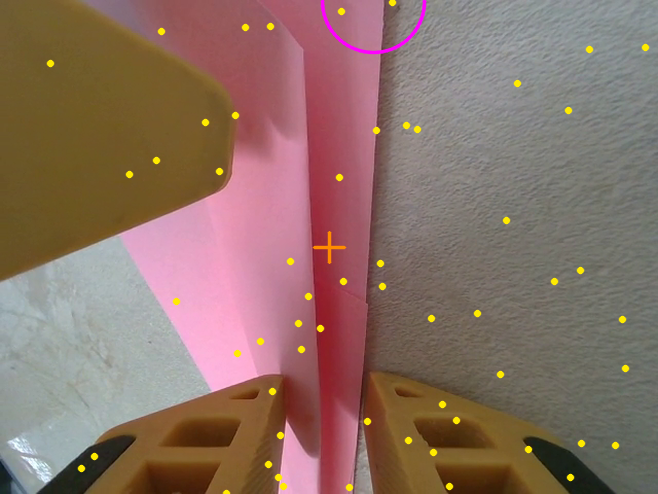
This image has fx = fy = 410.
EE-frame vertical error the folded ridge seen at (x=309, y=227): up by 3.7 cm
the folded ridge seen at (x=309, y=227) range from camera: 8.7 cm
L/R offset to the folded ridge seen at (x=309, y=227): left by 0.4 cm
